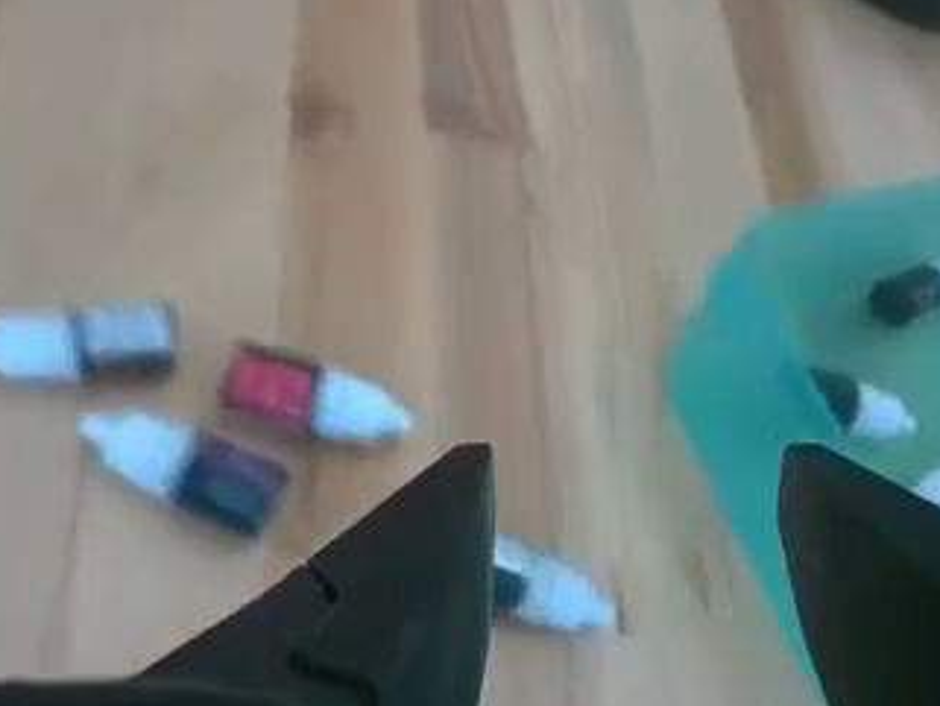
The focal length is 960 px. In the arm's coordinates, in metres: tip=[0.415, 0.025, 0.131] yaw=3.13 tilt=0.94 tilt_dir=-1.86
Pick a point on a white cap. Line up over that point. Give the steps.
White cap: pixel (21, 344)
Going straight down, the gripper lands at: (374, 680)
Offset right in the image ≈ -0.095 m
Offset up in the image ≈ 0.068 m
Image right, in the arm's axes = (cos(yaw), sin(yaw)) = (cos(3.13), sin(3.13)) = (-1.000, 0.012)
Image up, in the arm's axes = (-sin(yaw), cos(yaw)) = (-0.012, -1.000)
Move = offset right × image right + offset up × image up = -0.095 × (-1.000, 0.012) + 0.068 × (-0.012, -1.000) = (0.094, -0.069) m
Target = tip + move = (0.415, 0.025) + (0.094, -0.069) = (0.509, -0.044) m
Distance to move = √(0.094² + (-0.069)²) = 0.117 m
Already lined up (within 0.02 m)? 0.117 ≥ 0.02, so no
